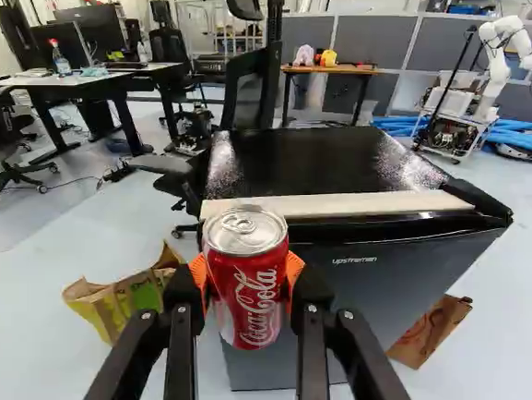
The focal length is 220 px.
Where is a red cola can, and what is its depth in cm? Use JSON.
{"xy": [246, 237], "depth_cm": 13.9}
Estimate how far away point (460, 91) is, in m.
1.94
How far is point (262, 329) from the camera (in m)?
0.17
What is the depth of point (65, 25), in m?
1.64
